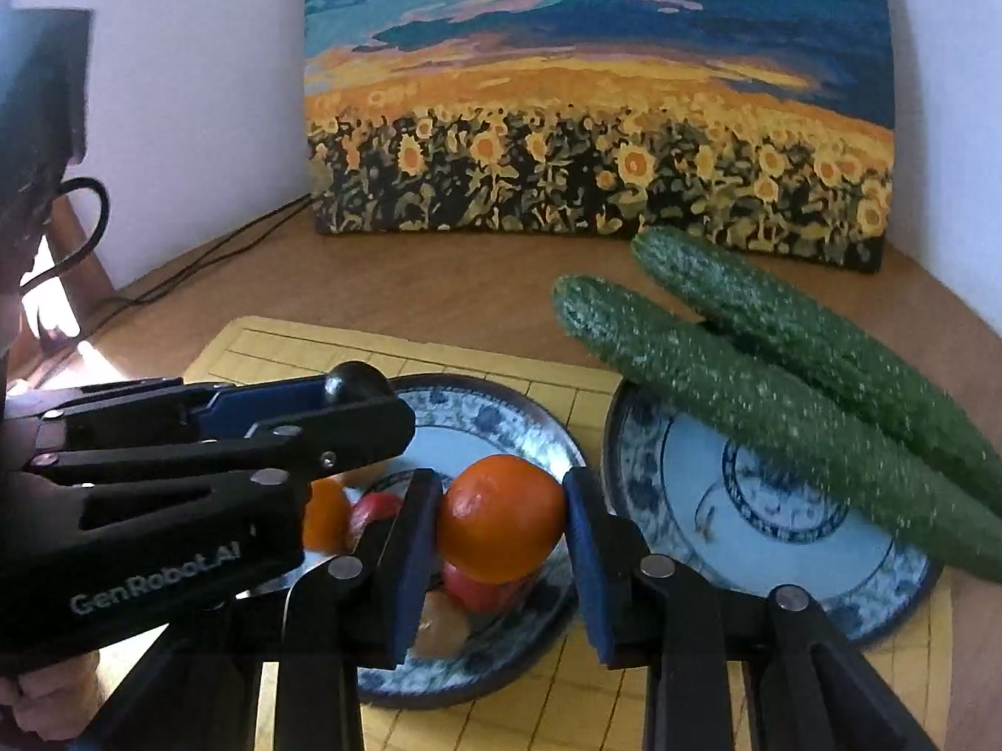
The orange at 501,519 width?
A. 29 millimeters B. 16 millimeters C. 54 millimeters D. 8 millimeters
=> A.
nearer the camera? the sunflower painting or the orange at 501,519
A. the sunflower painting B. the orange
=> B.
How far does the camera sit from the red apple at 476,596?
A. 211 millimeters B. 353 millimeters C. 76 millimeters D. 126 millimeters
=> D.
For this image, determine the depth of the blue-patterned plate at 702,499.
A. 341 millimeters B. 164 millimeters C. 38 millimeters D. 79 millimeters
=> B.
